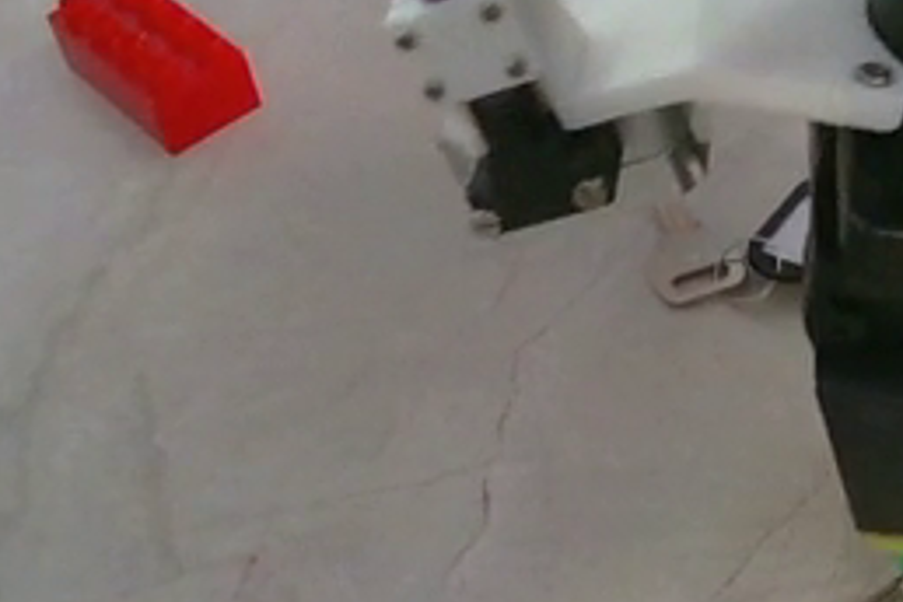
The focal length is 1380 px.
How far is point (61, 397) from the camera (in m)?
0.34
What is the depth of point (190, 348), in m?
0.35
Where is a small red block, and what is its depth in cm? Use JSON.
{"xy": [152, 57], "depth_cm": 39.1}
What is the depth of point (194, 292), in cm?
36.3
